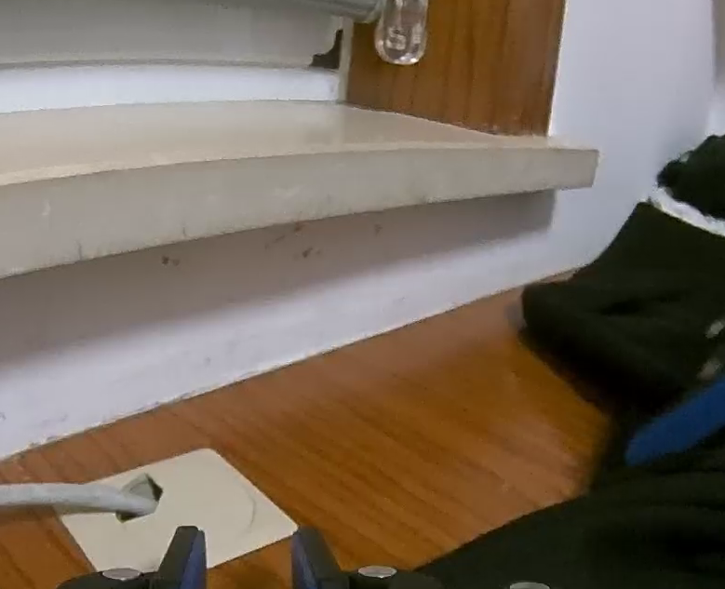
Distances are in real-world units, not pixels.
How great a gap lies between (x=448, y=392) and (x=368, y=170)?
0.119 meters

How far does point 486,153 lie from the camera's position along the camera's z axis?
1.126ft

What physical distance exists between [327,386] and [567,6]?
0.335m

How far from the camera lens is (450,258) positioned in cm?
42.6

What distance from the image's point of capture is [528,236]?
0.503 meters

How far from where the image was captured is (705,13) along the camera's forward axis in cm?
75.2

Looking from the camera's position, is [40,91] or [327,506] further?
[40,91]

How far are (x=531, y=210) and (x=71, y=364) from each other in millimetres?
354

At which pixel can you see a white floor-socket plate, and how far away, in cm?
[189,502], 22.4 cm

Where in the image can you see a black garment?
[654, 558]

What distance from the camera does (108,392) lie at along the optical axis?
25.7cm

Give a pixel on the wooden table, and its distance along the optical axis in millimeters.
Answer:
(403,428), 296 millimeters

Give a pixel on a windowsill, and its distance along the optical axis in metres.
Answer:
(49, 205), 0.173 metres

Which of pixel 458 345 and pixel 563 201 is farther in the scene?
pixel 563 201

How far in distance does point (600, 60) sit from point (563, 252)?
16.3 cm

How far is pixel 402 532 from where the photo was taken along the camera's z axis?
0.747 ft

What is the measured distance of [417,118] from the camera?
41.8cm

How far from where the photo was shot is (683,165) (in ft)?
2.351

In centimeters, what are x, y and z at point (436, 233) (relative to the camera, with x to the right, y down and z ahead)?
(4.4, -3.6, 40.6)

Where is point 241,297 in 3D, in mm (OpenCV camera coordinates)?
(-52, 1, 300)
